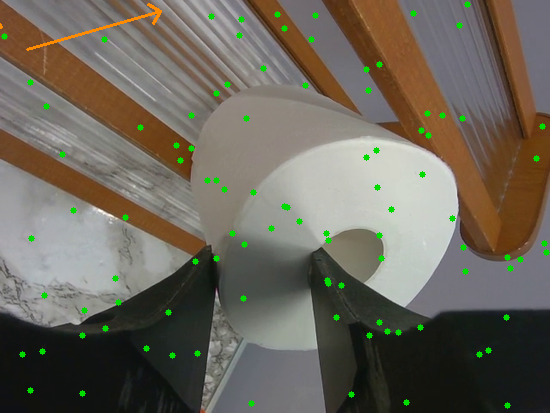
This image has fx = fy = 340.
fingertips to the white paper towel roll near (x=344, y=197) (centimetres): 4.5
